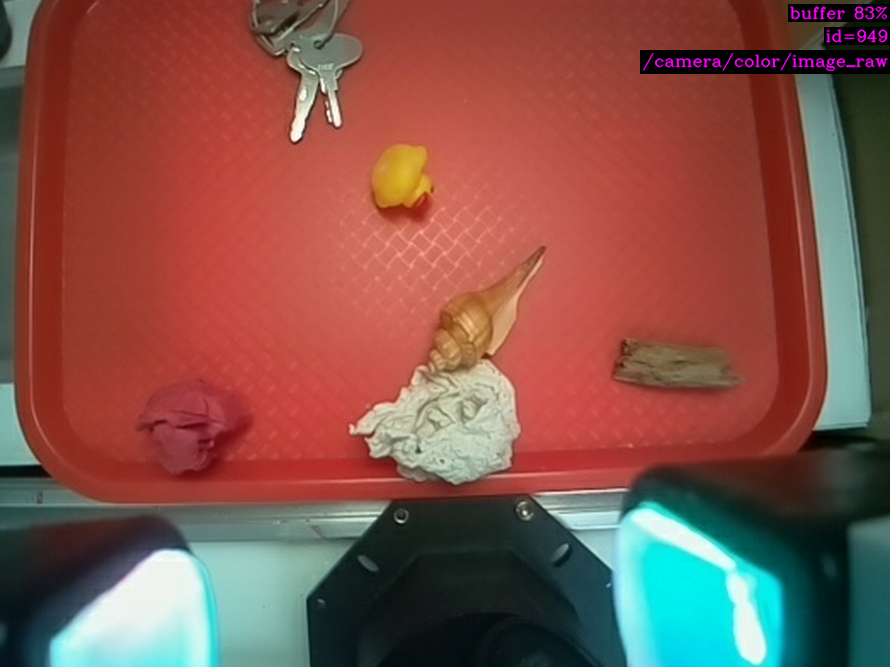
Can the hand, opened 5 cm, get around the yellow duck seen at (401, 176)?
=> yep
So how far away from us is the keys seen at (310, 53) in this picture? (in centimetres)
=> approx. 29 cm
